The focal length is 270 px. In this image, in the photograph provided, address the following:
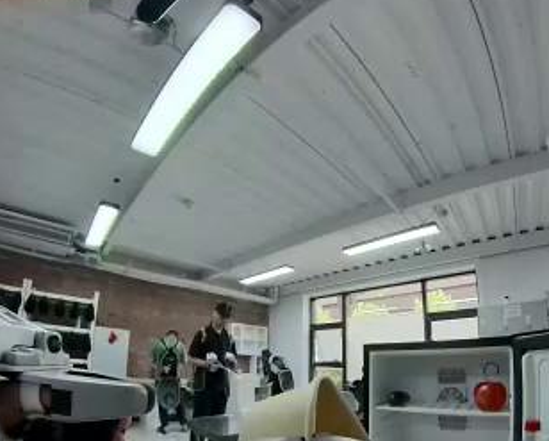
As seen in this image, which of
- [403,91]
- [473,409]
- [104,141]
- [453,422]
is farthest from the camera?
[104,141]

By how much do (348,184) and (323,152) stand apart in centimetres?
53.5

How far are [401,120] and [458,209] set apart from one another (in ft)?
5.267

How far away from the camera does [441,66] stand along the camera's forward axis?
1521mm

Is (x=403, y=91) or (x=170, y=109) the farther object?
(x=403, y=91)

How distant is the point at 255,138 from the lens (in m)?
2.321

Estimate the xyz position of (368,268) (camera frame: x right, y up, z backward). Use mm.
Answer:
(1630, -795, -4469)

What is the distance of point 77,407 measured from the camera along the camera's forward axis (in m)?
0.146

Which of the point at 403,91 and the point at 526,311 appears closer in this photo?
the point at 403,91

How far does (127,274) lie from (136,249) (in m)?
0.448

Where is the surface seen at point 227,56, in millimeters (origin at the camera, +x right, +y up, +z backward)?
(-237, 804, -1301)

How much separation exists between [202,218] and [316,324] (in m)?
2.705

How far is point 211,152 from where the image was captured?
8.149 feet

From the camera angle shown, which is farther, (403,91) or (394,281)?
(394,281)

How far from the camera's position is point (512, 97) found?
59.81 inches

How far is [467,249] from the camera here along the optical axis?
11.517ft

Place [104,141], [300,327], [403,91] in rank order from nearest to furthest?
[403,91]
[104,141]
[300,327]

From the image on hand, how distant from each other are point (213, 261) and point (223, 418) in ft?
10.295

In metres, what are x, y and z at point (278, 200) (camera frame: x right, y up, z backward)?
(0.048, 0.223, -3.116)

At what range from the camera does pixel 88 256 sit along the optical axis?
3.872m

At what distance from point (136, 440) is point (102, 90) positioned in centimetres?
390.2

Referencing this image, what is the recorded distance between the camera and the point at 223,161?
2584 mm

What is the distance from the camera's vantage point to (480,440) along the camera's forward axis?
0.454 meters
